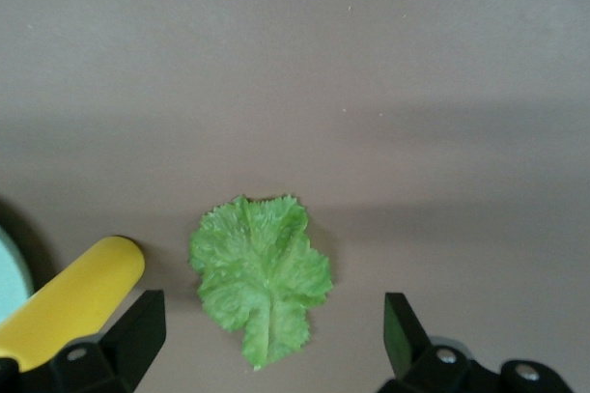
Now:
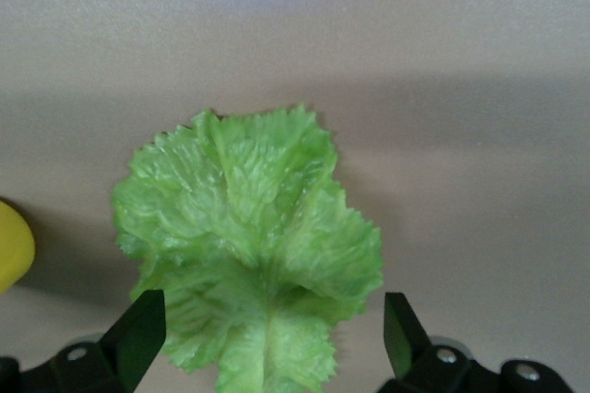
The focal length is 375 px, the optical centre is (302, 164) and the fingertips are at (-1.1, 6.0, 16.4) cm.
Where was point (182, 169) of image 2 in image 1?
[227, 225]
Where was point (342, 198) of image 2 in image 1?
[308, 243]
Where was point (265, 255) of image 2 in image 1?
[270, 271]
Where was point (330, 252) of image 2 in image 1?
[303, 270]
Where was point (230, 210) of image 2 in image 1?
[252, 247]
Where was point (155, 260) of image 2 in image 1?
[210, 273]
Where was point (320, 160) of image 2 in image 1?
[299, 221]
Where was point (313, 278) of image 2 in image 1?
[295, 283]
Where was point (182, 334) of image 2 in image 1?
[226, 312]
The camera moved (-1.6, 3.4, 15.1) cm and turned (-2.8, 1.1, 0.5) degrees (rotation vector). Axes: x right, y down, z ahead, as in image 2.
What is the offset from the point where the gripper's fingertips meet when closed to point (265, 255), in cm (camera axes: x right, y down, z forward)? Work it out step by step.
Match in image 1: (270, 271)
Lens distortion: small
Corrected for the turn = (270, 271) rotated by (2.8, -1.1, -0.5) degrees = (264, 252)
Disparity in y = 252 − 255 = -3 px, too small to triangulate
Estimated depth ≈ 16.2 cm
Right of the camera = (x − centre x) × depth ÷ focal length = (265 − 302) × 16.2 ÷ 375 = -1.6 cm
Down from the camera = (y − centre y) × depth ÷ focal length = (255 − 164) × 16.2 ÷ 375 = 3.9 cm
From the fingertips = (right, down, depth) − fingertips = (-1.6, 3.9, 16.2) − (-1.1, 6.0, 16.4) = (-0.5, -2.1, -0.2) cm
Is that point where the fingertips would close? no
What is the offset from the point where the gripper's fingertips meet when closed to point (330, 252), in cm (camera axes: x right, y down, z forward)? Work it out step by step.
Match in image 1: (303, 270)
Lens distortion: small
Corrected for the turn = (303, 270) rotated by (2.8, -1.1, -0.5) degrees = (297, 250)
Disparity in x = 297 − 330 = -33 px
Pixels from centre = 297 − 302 = -5 px
Depth = (focal length × move right − pixels from centre × move ahead) ÷ disparity = (375 × (-1.6) − (-5) × 15.1) ÷ (-33) = (-600 − (-75.5)) ÷ (-33) = -524.5 ÷ (-33) = 15.9 cm
Right of the camera = (x − centre x) × depth ÷ focal length = (330 − 302) × 15.9 ÷ 375 = 1.2 cm
Down from the camera = (y − centre y) × depth ÷ focal length = (252 − 164) × 15.9 ÷ 375 = 3.7 cm
From the fingertips = (right, down, depth) − fingertips = (1.2, 3.7, 15.9) − (-1.1, 6.0, 16.4) = (2.3, -2.3, -0.5) cm
Is that point where the fingertips would close? no
